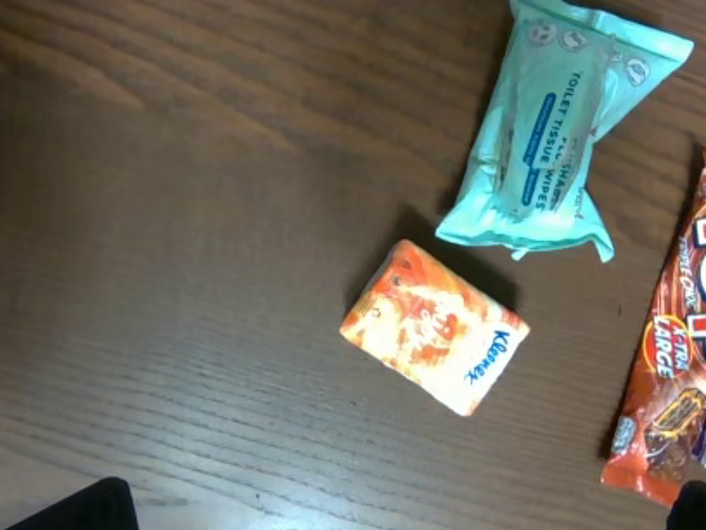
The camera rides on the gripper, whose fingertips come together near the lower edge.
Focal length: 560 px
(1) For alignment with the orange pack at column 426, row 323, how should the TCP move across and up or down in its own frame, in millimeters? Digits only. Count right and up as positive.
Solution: (13, -45)
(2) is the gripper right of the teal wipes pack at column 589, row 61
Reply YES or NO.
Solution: NO
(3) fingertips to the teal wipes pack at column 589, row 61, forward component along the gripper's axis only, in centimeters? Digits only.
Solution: 19.2
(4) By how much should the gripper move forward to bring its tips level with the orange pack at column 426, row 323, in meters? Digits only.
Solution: 0.157
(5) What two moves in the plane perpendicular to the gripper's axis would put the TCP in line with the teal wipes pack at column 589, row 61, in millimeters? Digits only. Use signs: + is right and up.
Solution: (82, 63)
